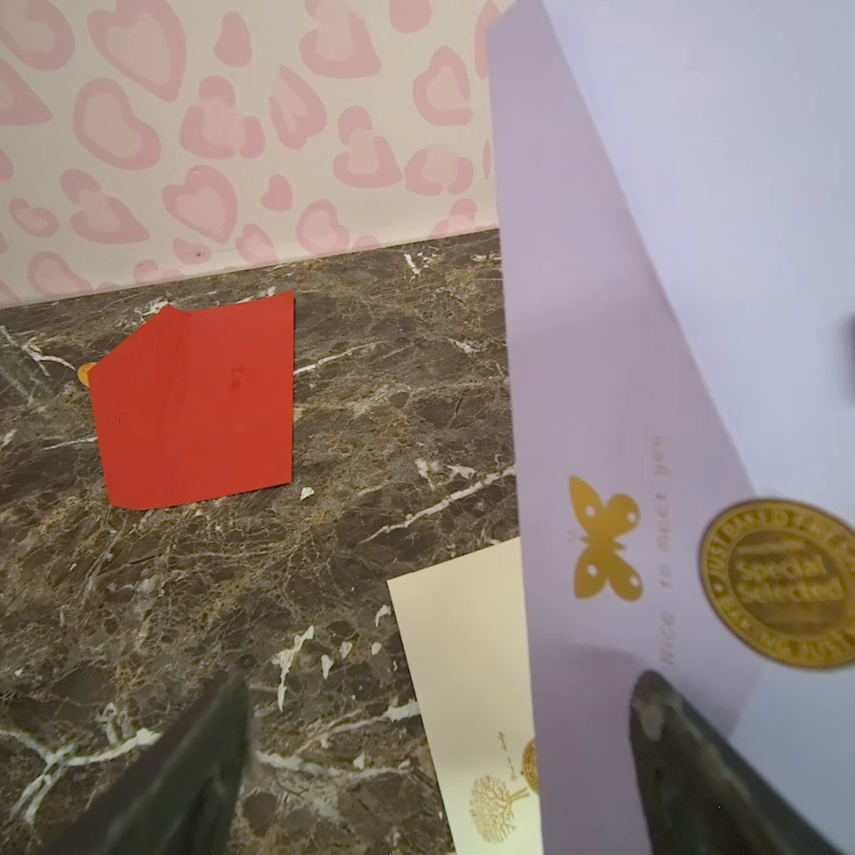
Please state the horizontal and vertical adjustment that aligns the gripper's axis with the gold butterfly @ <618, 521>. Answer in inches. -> In the end effector's frame, pointing the fingers straight at the gold butterfly @ <618, 521> calls for a shift of 1.4 in to the right and 1.2 in up.
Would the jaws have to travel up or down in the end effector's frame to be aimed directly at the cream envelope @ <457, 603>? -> In the gripper's frame, pointing straight at the cream envelope @ <457, 603> requires the gripper to move down.
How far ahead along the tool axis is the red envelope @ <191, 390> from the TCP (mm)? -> Around 312 mm forward.
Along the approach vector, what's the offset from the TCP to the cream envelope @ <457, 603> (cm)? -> The cream envelope @ <457, 603> is 14.9 cm ahead.
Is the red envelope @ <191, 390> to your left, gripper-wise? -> Yes
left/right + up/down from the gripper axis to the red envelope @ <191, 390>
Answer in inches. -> The alignment correction needed for the red envelope @ <191, 390> in the end effector's frame is 8.1 in to the left and 2.7 in down.
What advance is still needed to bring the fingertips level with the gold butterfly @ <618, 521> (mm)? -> It's 12 mm.
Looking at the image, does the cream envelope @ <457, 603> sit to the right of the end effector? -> Yes
